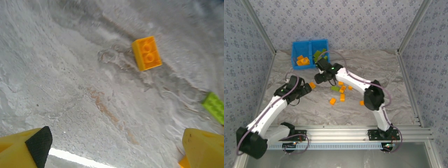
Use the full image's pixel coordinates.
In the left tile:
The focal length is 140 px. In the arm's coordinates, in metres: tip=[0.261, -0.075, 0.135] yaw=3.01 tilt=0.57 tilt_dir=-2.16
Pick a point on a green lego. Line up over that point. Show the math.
Green lego: at (214, 106)
Going straight down, the gripper lands at: (93, 111)
Gap right in the image ≈ 0.225 m
Gap up in the image ≈ 0.002 m
Image right, in the arm's axes = (cos(yaw), sin(yaw)) = (cos(3.01), sin(3.01)) = (-0.991, 0.131)
Image up, in the arm's axes = (-sin(yaw), cos(yaw)) = (-0.131, -0.991)
Move = gap right * image right + gap up * image up = 0.225 * (-0.991, 0.131) + 0.002 * (-0.131, -0.991) = (-0.223, 0.027) m
Target = tip + move = (0.261, -0.075) + (-0.223, 0.027) = (0.038, -0.048) m
Length of the move = sqrt((-0.223)^2 + 0.027^2) = 0.225 m
Lined up to begin with (within 0.02 m)? 0.225 >= 0.02, so no
